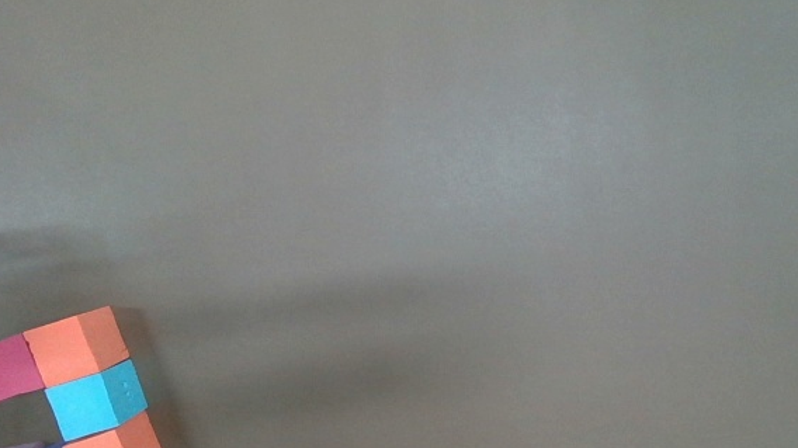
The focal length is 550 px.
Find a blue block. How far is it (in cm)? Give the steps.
Position in the image: (97, 403)
Edges: (89, 377), (107, 428)
Span in the image = √((107 - 89)² + (428 - 377)²) = 54 px
True span ≈ 5.6 cm
Depth = focal length · true span / span in the image = 550 · 5.6 / 54 = 57.0 cm
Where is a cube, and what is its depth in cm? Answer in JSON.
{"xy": [10, 372], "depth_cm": 54.4}
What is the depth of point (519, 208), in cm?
58.6
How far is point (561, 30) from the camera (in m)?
0.563
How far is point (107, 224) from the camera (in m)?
0.586
